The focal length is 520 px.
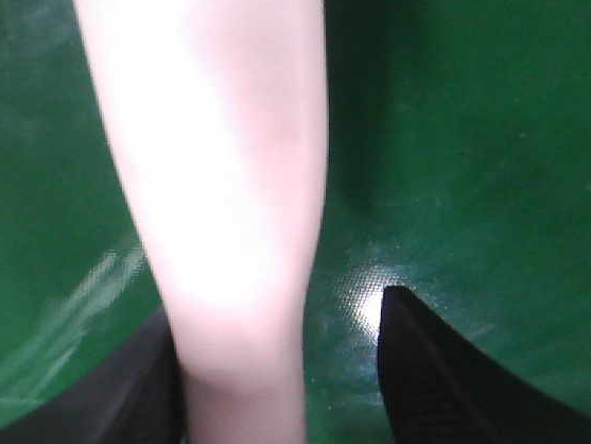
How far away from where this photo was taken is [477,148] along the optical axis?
0.15m

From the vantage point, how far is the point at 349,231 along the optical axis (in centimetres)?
16.1

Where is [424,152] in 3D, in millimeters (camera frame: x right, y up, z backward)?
(37, 20, -149)

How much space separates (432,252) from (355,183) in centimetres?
3.2

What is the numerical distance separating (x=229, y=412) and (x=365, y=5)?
0.10 metres

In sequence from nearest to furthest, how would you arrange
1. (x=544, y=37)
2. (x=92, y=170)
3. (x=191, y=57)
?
(x=191, y=57)
(x=544, y=37)
(x=92, y=170)

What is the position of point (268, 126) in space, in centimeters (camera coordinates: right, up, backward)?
(-0.4, 1.5, -8.3)

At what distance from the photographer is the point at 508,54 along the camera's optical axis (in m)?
0.14

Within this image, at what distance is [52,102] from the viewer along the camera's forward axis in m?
0.15

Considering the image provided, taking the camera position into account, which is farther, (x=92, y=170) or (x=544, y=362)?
(x=544, y=362)

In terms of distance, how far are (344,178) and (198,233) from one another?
74 mm

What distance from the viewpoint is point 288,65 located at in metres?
0.08

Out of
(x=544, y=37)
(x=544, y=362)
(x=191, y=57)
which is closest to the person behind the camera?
(x=191, y=57)

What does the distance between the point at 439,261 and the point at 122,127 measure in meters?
0.11

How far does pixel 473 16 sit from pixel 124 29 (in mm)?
94

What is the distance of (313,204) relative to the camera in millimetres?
92

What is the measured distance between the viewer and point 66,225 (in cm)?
16.6

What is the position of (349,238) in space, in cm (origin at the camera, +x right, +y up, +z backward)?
(1.7, -0.5, -16.2)

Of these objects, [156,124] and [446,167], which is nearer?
[156,124]

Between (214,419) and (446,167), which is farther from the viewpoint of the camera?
(446,167)

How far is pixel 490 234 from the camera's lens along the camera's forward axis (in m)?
0.16

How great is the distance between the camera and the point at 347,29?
0.442 feet

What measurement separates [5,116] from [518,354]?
17.6 centimetres
